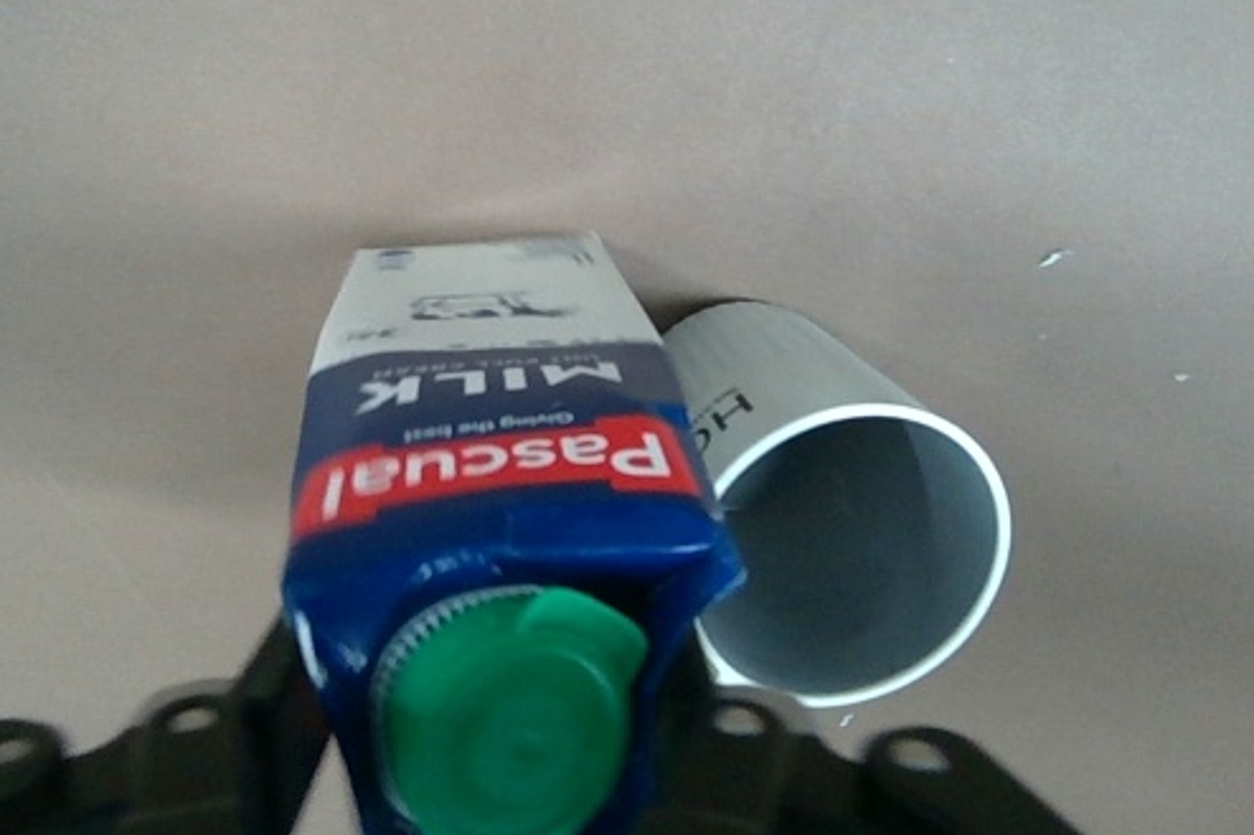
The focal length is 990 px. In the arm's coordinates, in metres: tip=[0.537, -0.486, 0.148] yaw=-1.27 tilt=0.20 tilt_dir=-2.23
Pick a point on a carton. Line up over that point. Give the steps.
Carton: pixel (493, 473)
Going straight down, the gripper lands at: (489, 674)
Offset right in the image ≈ 0.002 m
Offset up in the image ≈ 0.042 m
Image right, in the arm's axes = (cos(yaw), sin(yaw)) = (cos(-1.27), sin(-1.27)) = (0.296, -0.955)
Image up, in the arm's axes = (-sin(yaw), cos(yaw)) = (0.955, 0.296)
Move = offset right · image right + offset up · image up = 0.002 · (0.296, -0.955) + 0.042 · (0.955, 0.296) = (0.041, 0.011) m
Goal = tip + move = (0.537, -0.486) + (0.041, 0.011) = (0.578, -0.475) m
Length of the move = √(0.041² + 0.011²) = 0.042 m
Lined up to begin with (within 0.02 m)? 0.042 ≥ 0.02, so no
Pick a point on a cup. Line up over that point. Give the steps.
Cup: pixel (851, 546)
Going straight down, the gripper lands at: (489, 674)
Offset right in the image ≈ 0.106 m
Offset up in the image ≈ -0.036 m, ignoring height (the point only appears above the landing spot because of the viewpoint)
Image right, in the arm's axes = (cos(yaw), sin(yaw)) = (cos(-1.27), sin(-1.27)) = (0.296, -0.955)
Image up, in the arm's axes = (-sin(yaw), cos(yaw)) = (0.955, 0.296)
Move = offset right · image right + offset up · image up = 0.106 · (0.296, -0.955) + (-0.036) · (0.955, 0.296) = (-0.003, -0.112) m
Goal = tip + move = (0.537, -0.486) + (-0.003, -0.112) = (0.534, -0.598) m
Length of the move = √((-0.003)² + (-0.112)²) = 0.112 m
Lined up to begin with (within 0.02 m)? 0.112 ≥ 0.02, so no
